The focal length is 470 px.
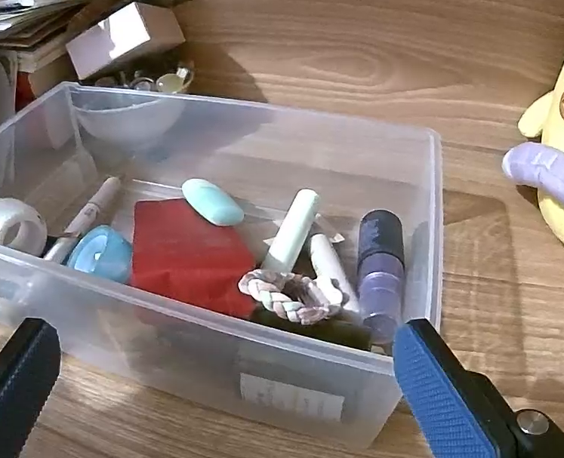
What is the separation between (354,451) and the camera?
18.8 centimetres

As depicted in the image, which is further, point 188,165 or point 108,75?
point 108,75

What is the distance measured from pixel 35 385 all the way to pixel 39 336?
0.45 inches

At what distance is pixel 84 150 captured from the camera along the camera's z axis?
12.94 inches

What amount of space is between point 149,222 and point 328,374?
0.154 metres

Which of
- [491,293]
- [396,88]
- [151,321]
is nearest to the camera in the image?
[151,321]

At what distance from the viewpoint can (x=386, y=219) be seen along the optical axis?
0.263m

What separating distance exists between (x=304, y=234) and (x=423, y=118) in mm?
184

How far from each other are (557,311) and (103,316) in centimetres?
25.0

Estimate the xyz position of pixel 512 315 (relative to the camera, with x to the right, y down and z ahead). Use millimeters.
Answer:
(135, 51, 246)

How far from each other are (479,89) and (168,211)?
266 mm

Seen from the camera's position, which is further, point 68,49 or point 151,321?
point 68,49

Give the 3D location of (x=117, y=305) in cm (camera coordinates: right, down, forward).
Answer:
(-6.0, 2.9, 16.2)

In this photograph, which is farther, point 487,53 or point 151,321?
point 487,53

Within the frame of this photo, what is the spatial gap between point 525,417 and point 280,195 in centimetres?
24.8

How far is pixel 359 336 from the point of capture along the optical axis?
187 mm

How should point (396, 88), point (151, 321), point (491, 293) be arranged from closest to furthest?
point (151, 321) → point (491, 293) → point (396, 88)

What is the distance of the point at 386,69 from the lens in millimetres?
360

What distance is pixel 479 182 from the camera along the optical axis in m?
0.346

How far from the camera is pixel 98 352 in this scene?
0.200 metres

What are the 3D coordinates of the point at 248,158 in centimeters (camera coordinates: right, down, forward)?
(-2.2, -4.5, 29.6)

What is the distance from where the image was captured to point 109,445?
0.600 ft

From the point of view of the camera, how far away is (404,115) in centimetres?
38.0
